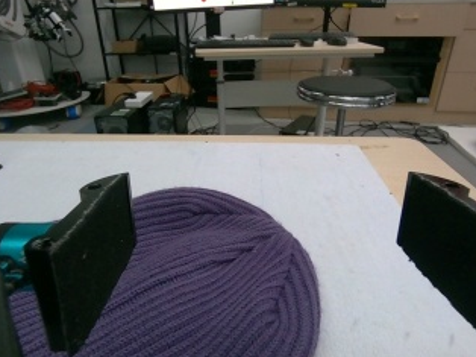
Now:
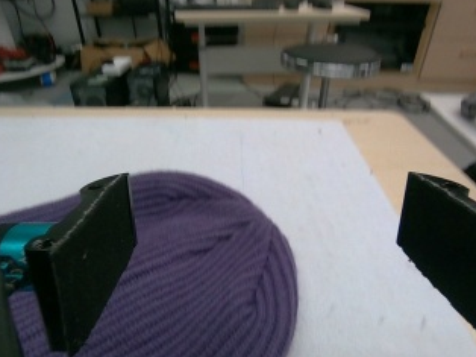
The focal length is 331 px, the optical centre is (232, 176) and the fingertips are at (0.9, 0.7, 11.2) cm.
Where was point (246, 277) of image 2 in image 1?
[268, 287]
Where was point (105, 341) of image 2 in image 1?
[130, 343]
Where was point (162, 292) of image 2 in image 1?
[186, 299]
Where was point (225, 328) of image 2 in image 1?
[248, 335]
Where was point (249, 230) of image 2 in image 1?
[270, 243]
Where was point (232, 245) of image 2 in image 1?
[254, 257]
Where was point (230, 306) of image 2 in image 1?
[253, 314]
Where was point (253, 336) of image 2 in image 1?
[277, 343]
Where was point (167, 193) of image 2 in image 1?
[190, 208]
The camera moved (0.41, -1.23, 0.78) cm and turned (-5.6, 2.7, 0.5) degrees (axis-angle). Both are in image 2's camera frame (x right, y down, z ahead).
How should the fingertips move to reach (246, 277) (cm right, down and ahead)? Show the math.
Match in image 1: (268, 287)
Lens distortion: small
Without the rotation = (268, 287) rotated by (5.6, -2.7, -0.5) degrees = (252, 251)
Disparity in y = 251 - 277 = -26 px
Pixels from centre = 251 - 176 = 75 px
Depth = (focal length × move down - pixels from centre × move ahead) / disparity = (331 × (-1.23) - 75 × 0.78) / (-26) = (-407.13 - 58.5) / (-26) = -465.63 / (-26) = 17.9 cm
Right of the camera = (x - centre x) × depth / focal length = (246 - 232) × 17.9 / 331 = 0.8 cm
Down from the camera = (y - centre y) × depth / focal length = (277 - 176) × 17.9 / 331 = 5.5 cm
Offset = (right, down, depth) - fingertips = (0.8, 5.5, 17.9) - (0.9, 0.7, 11.2) = (-0.1, 4.8, 6.7) cm
Is that point where the fingertips would close? no
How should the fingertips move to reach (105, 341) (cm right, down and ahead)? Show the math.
Match in image 1: (130, 343)
Lens distortion: small
Without the rotation = (130, 343) rotated by (5.6, -2.7, -0.5) degrees = (119, 307)
Disparity in y = 307 - 341 = -34 px
Pixels from centre = 307 - 176 = 131 px
Depth = (focal length × move down - pixels from centre × move ahead) / disparity = (331 × (-1.23) - 131 × 0.78) / (-34) = (-407.13 - 102.18) / (-34) = -509.31 / (-34) = 15.0 cm
Right of the camera = (x - centre x) × depth / focal length = (105 - 232) × 15.0 / 331 = -5.8 cm
Down from the camera = (y - centre y) × depth / focal length = (341 - 176) × 15.0 / 331 = 7.5 cm
Offset = (right, down, depth) - fingertips = (-5.8, 7.5, 15.0) - (0.9, 0.7, 11.2) = (-6.7, 6.8, 3.8) cm
Is that point where the fingertips would close? no
